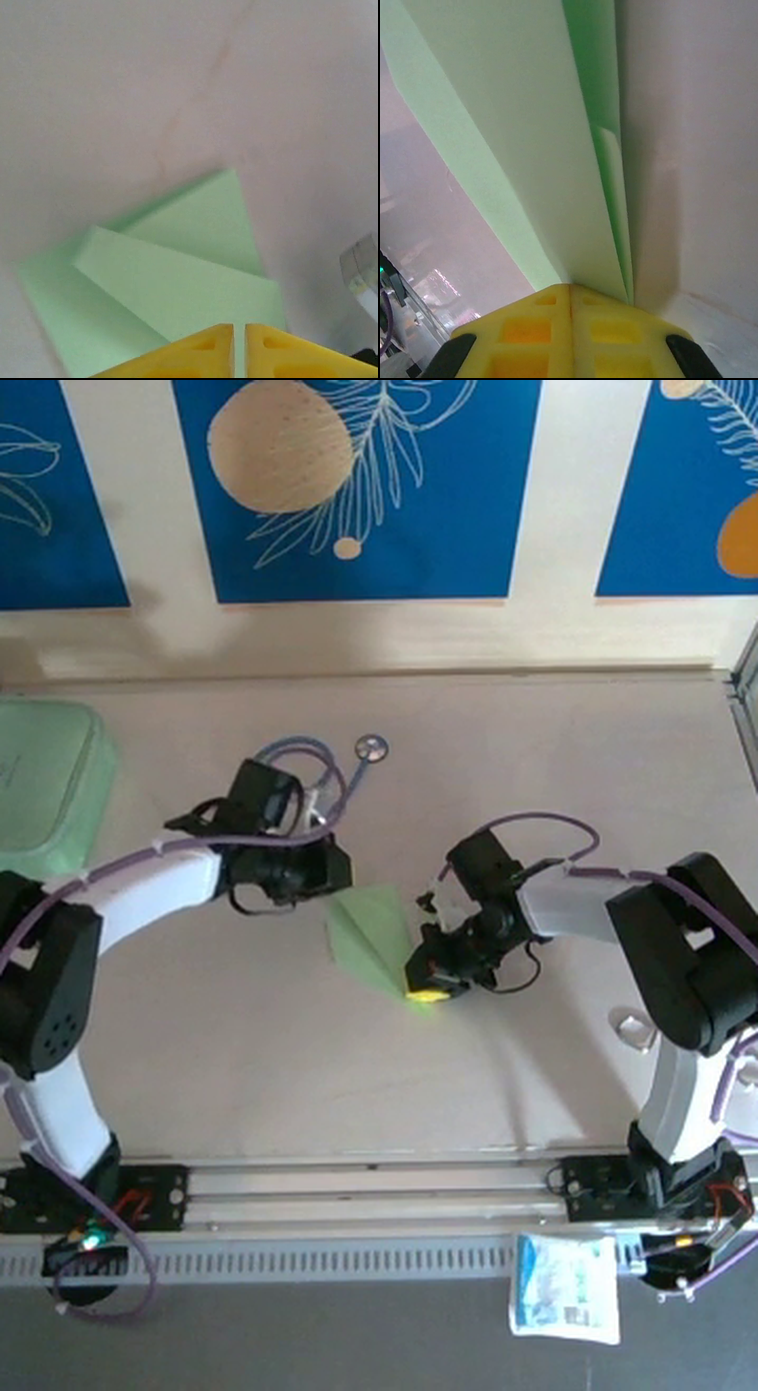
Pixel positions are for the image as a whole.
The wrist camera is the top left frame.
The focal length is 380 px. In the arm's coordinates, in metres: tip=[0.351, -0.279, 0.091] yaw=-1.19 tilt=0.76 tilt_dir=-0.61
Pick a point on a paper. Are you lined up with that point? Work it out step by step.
Paper: at (174, 280)
Where the gripper would land if it went straight down: (121, 281)
Gap right in the picture ≈ 0.025 m
Gap up in the picture ≈ -0.003 m
Picture right, in the arm's axes = (cos(yaw), sin(yaw)) = (cos(-1.19), sin(-1.19)) = (0.372, -0.928)
Picture up, in the arm's axes = (-sin(yaw), cos(yaw)) = (0.928, 0.372)
Move = gap right * picture right + gap up * picture up = 0.025 * (0.372, -0.928) + (-0.003) * (0.928, 0.372) = (0.007, -0.024) m
Goal = tip + move = (0.351, -0.279) + (0.007, -0.024) = (0.358, -0.303) m
Distance to move = sqrt(0.007^2 + (-0.024)^2) = 0.025 m
Lined up (within 0.02 m)? 0.025 >= 0.02, so no
